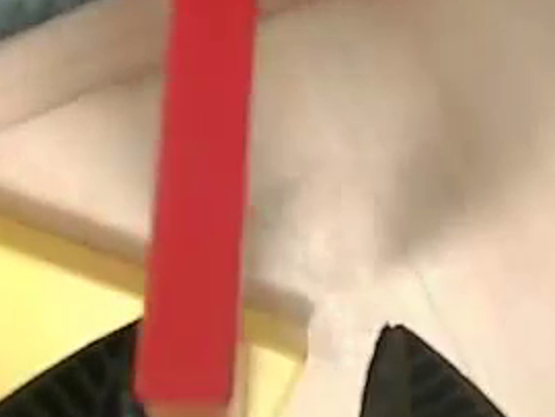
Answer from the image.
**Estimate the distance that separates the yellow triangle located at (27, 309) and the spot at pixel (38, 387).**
Approx. 0.036 m

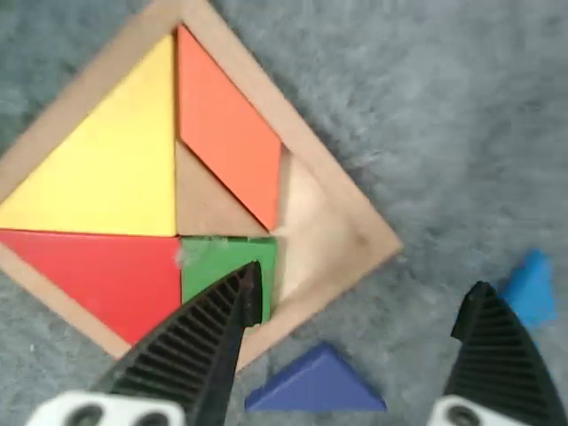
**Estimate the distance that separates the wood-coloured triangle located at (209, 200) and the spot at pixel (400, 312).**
Approx. 0.104 m

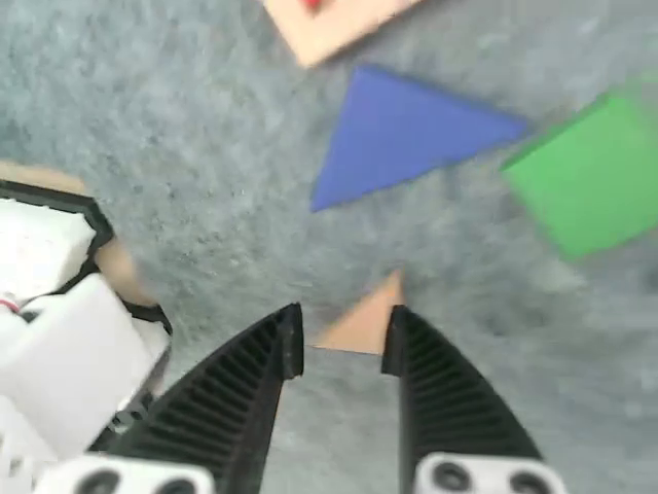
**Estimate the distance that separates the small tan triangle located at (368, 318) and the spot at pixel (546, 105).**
Approx. 0.092 m

